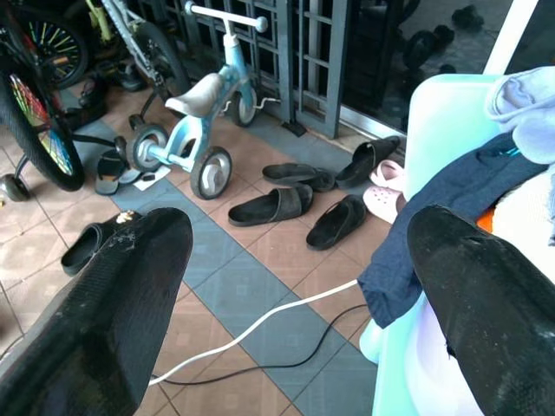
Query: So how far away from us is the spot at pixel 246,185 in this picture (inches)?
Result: 46.8 inches, roughly.
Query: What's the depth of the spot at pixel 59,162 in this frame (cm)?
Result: The depth is 119.1 centimeters.
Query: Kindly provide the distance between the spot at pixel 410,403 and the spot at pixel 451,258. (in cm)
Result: About 45.9 centimeters, straight-line.
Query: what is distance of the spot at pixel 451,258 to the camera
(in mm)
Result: About 80 millimeters from the camera.
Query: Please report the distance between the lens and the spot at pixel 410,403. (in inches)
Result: 17.7 inches from the camera.
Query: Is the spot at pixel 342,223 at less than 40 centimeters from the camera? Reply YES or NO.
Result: NO.
